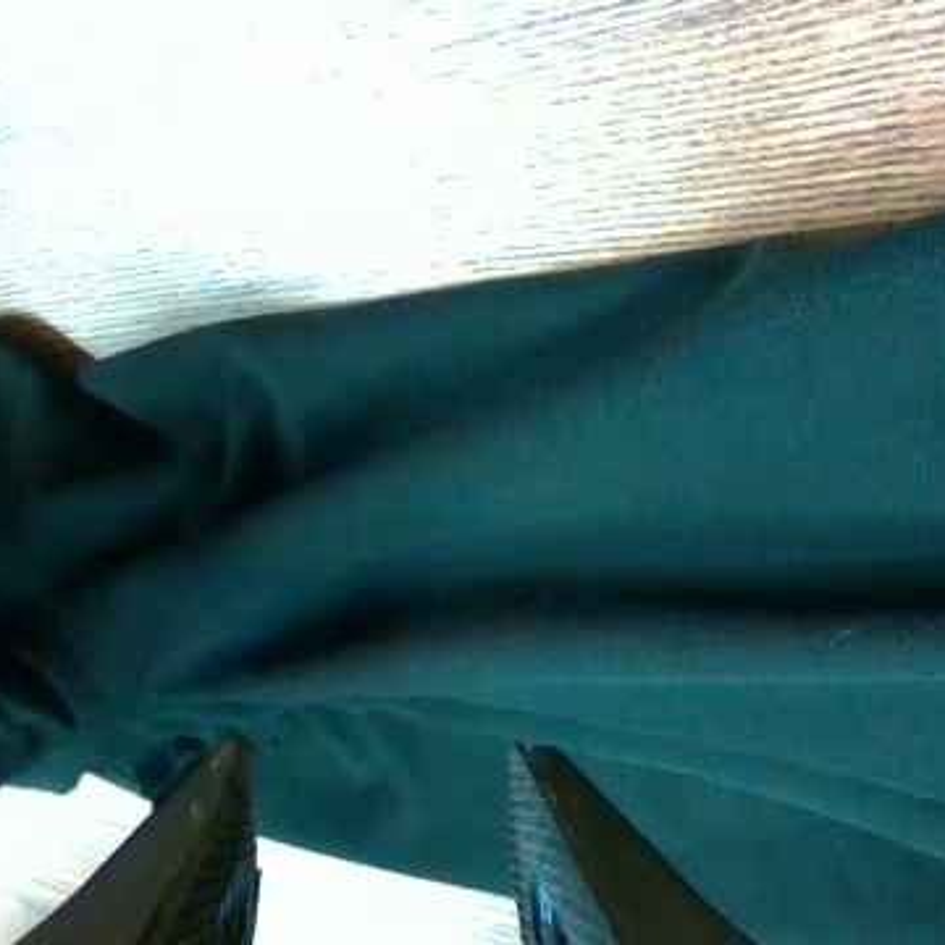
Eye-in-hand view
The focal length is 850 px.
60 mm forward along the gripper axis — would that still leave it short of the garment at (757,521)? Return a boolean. true
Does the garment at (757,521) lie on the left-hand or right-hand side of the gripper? right
